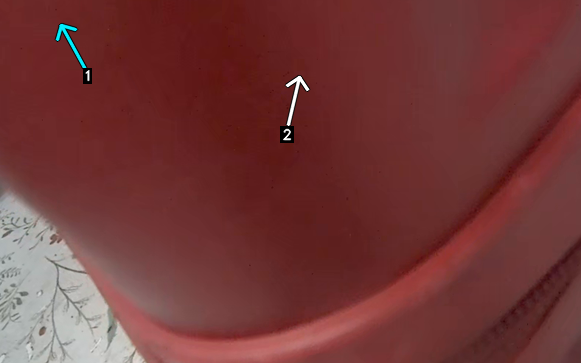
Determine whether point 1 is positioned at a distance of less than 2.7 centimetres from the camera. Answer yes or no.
no
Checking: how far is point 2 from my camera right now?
Close to 4.5 centimetres.
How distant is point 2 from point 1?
Straight line: 1.9 centimetres.
